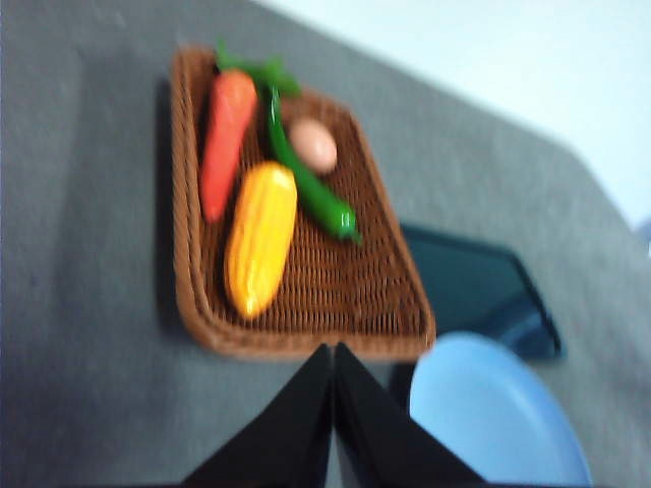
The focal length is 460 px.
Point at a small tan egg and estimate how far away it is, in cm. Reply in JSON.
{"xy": [312, 145], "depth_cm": 45.0}
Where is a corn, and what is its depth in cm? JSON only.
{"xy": [260, 240], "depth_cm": 32.5}
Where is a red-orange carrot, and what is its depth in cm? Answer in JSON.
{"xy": [225, 141], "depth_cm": 37.4}
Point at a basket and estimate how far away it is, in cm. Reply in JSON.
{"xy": [376, 295], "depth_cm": 38.9}
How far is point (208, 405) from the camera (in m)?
0.30
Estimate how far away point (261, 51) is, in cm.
59.9
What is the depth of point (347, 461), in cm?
10.1
